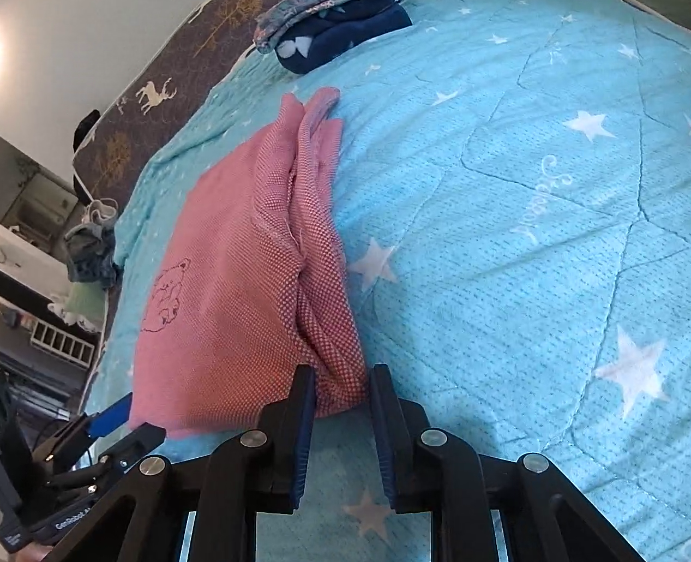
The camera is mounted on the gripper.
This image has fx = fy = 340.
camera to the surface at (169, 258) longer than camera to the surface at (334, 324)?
Yes

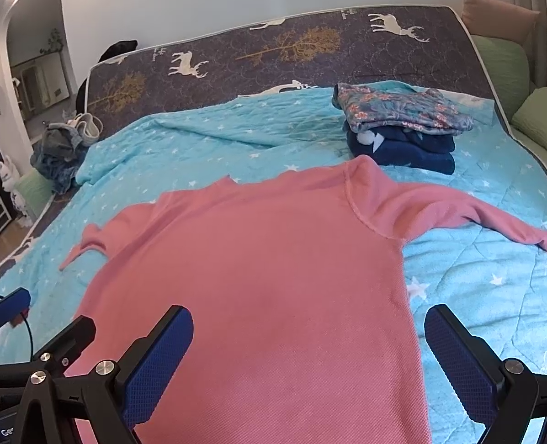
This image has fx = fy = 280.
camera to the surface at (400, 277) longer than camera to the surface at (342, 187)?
No

